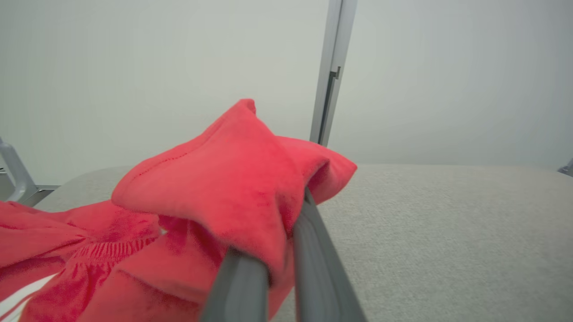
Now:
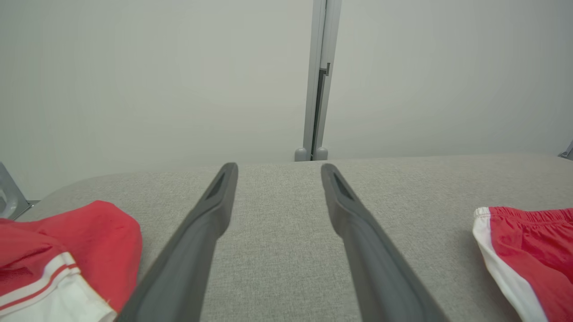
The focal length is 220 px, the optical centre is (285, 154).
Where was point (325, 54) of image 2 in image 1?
[337, 57]
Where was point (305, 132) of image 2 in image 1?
[311, 132]
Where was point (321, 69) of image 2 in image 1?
[331, 72]
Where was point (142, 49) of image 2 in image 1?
[157, 43]
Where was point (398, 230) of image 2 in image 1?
[400, 237]
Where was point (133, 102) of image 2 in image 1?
[145, 95]
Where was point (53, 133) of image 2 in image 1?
[65, 121]
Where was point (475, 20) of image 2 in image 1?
[487, 31]
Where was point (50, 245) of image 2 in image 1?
[82, 237]
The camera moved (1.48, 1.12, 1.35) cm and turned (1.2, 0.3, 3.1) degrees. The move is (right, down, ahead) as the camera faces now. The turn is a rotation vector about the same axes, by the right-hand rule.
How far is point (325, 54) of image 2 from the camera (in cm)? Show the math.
Match in image 1: (337, 57)
Lens distortion: small
Corrected for the turn = (337, 57) rotated by (-1.2, -0.3, -3.1) degrees = (330, 60)
Parallax in y = 60 - 54 = 6 px, too small to triangulate
Depth by eye: about 57.9 cm
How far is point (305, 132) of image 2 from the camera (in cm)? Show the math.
Match in image 1: (311, 132)
Lens distortion: small
Corrected for the turn = (311, 132) rotated by (-1.2, -0.3, -3.1) degrees = (309, 135)
Parallax in x = 309 - 305 = 4 px, too small to triangulate
Depth by eye: about 68.1 cm
